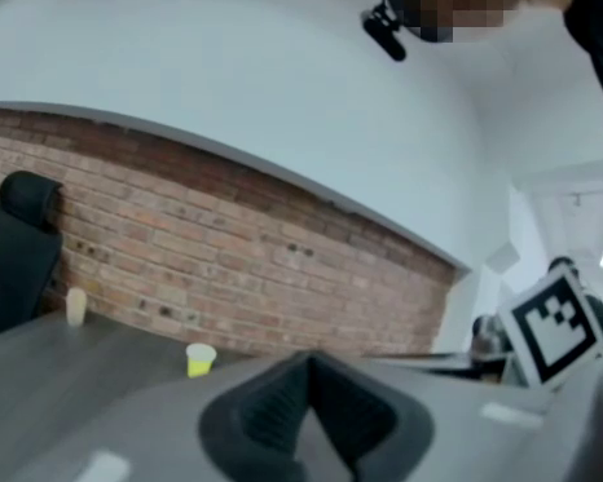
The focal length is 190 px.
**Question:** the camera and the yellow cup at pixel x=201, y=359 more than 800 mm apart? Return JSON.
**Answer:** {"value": false}

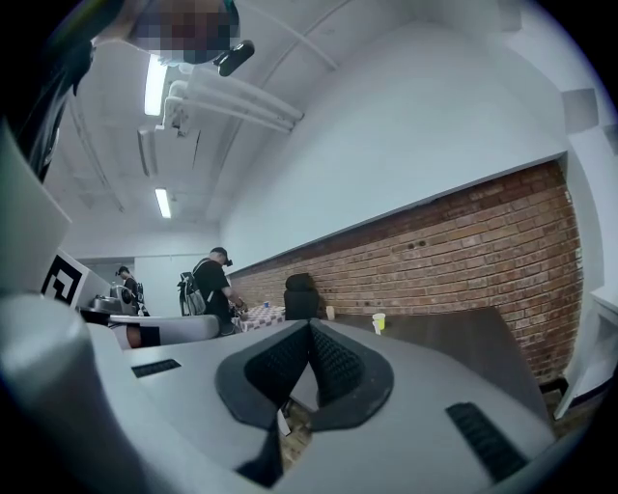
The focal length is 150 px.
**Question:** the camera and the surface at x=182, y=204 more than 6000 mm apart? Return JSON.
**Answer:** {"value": false}

